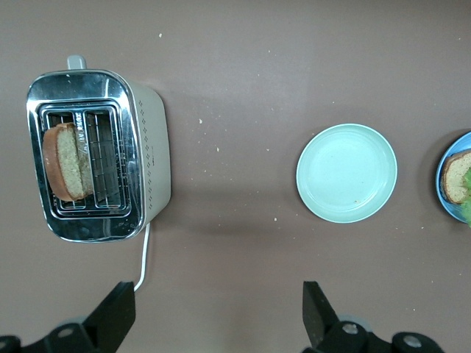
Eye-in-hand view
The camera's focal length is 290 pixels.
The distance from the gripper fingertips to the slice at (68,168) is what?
Approx. 30.6 centimetres.
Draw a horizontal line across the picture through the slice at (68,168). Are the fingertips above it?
No.
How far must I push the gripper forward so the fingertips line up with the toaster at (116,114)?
Approx. 23.7 centimetres.
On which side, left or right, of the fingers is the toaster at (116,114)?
Left.
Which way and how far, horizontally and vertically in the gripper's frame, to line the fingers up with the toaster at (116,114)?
15.6 centimetres left, 13.2 centimetres up.
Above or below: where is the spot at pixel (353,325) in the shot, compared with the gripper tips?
Below.
